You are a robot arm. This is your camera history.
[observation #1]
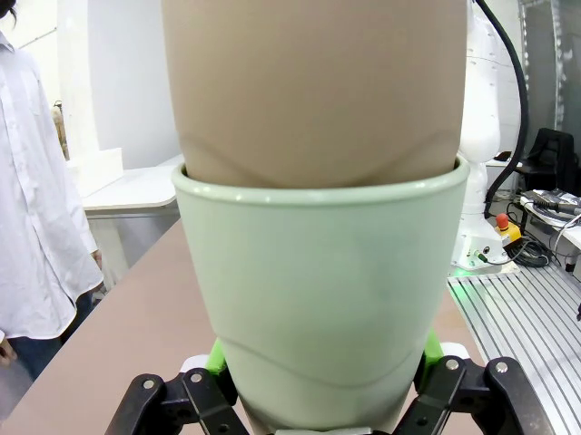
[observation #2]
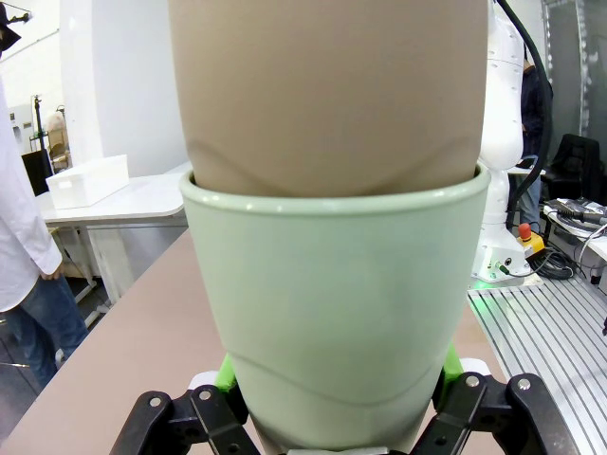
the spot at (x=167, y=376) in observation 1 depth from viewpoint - 36.1 centimetres
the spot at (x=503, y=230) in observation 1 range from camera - 84.7 centimetres
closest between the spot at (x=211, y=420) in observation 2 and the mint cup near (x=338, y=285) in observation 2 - The mint cup near (x=338, y=285) in observation 2
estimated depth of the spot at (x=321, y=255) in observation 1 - 6.0 centimetres
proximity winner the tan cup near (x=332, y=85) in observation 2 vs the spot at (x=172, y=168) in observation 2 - The tan cup near (x=332, y=85) in observation 2
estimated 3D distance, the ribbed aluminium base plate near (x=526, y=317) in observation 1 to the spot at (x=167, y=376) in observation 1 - 71.8 centimetres
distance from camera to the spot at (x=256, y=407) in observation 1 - 9.3 centimetres
